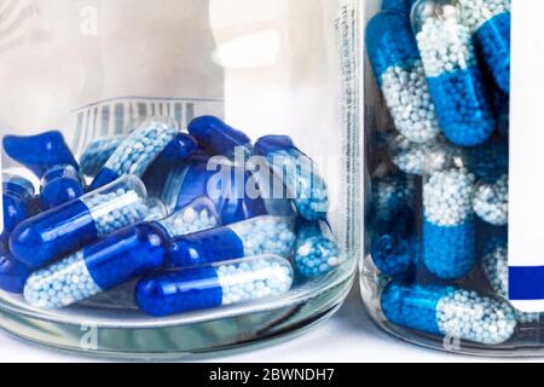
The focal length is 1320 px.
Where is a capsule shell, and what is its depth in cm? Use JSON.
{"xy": [214, 286], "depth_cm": 16.6}
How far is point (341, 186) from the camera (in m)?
0.190
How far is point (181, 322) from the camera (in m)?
0.167
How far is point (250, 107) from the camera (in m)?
0.188
